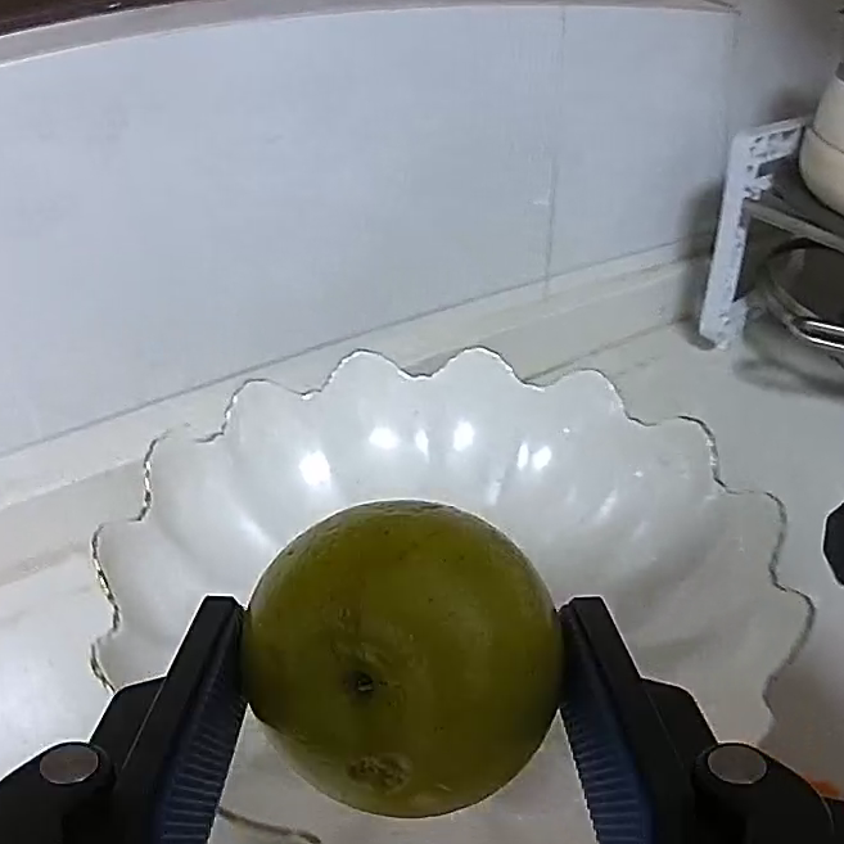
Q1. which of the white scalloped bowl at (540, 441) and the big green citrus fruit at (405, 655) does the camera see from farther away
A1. white scalloped bowl

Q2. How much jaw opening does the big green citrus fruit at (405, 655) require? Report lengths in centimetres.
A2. 4.5

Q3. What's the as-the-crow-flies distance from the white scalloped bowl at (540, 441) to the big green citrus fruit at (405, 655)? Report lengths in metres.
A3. 0.319

